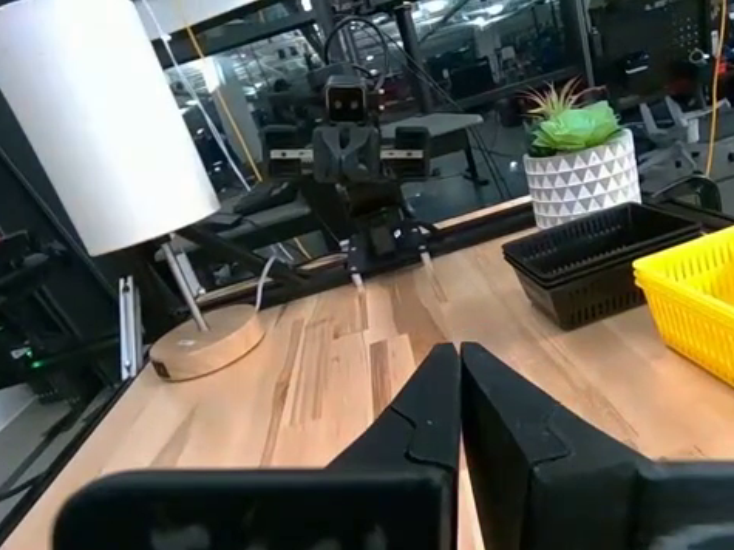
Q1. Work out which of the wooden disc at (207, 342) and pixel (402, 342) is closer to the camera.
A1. pixel (402, 342)

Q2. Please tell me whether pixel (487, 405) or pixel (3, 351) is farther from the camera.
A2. pixel (3, 351)

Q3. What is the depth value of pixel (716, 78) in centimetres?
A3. 220.8

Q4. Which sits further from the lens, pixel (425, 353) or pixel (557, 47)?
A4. pixel (557, 47)

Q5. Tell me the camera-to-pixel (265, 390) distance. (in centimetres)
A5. 54.3

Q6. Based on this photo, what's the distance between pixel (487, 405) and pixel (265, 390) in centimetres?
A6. 49.3

